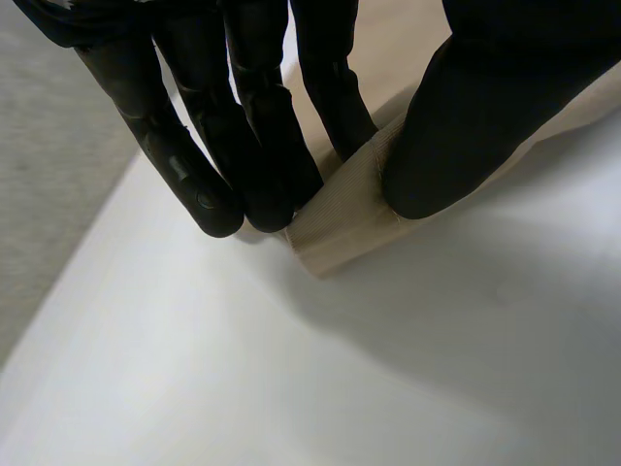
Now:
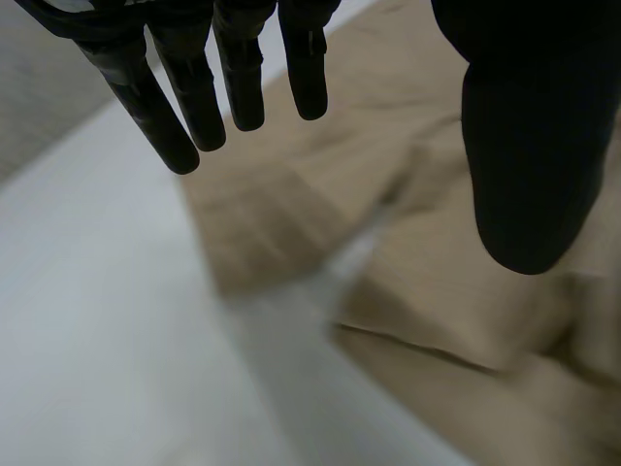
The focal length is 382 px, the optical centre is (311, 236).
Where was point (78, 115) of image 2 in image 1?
[97, 196]
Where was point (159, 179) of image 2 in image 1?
[203, 246]
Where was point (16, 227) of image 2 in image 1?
[57, 359]
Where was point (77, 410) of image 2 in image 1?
out of view
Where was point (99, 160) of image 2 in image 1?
[128, 243]
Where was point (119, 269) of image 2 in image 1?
[184, 415]
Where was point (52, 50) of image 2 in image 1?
[47, 133]
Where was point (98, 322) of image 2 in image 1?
out of view
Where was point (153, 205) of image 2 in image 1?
[205, 289]
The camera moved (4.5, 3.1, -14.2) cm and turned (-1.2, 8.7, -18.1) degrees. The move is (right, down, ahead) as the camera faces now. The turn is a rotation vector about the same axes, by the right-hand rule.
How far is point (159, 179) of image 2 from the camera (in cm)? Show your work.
In image 1: (203, 246)
Lens distortion: small
With the camera's turn undone = (203, 246) rotated by (1.2, -8.7, 18.1) degrees = (142, 193)
Shift in x = 142 - 159 = -17 px
Pixels from centre = 142 - 311 = -169 px
Depth = (focal length * move right - pixels from centre * move ahead) / shift = (382 * 4.5 - (-169) * (-14.2)) / (-17) = (1719 - 2399.8) / (-17) = -680.8 / (-17) = 40.0 cm
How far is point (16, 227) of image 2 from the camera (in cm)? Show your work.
In image 1: (57, 359)
Lens distortion: small
With the camera's turn undone = (57, 359) rotated by (1.2, -8.7, 18.1) degrees = (-64, 261)
Shift in x = -64 - 16 = -80 px
Pixels from centre = -64 - 311 = -375 px
Depth = (focal length * move right - pixels from centre * move ahead) / shift = (382 * 4.5 - (-375) * (-14.2)) / (-80) = (1719 - 5325) / (-80) = -3606 / (-80) = 45.1 cm
